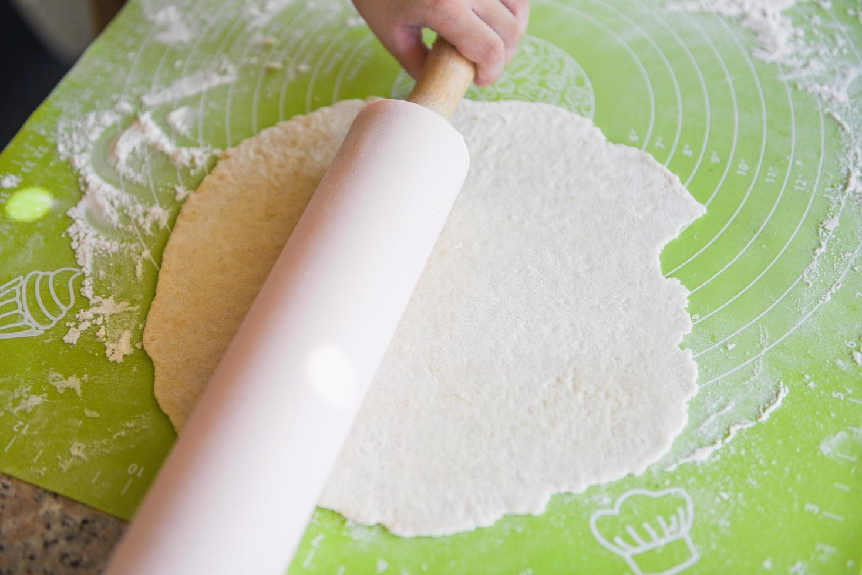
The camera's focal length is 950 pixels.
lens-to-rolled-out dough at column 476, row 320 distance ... 42.1 centimeters
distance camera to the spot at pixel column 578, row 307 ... 42.1 centimeters
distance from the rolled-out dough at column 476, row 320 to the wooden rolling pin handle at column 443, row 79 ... 11.5 centimeters
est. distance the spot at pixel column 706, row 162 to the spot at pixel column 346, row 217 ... 19.5 centimeters
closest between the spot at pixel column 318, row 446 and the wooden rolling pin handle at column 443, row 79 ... The spot at pixel column 318, row 446
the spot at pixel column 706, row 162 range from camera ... 47.7 centimeters
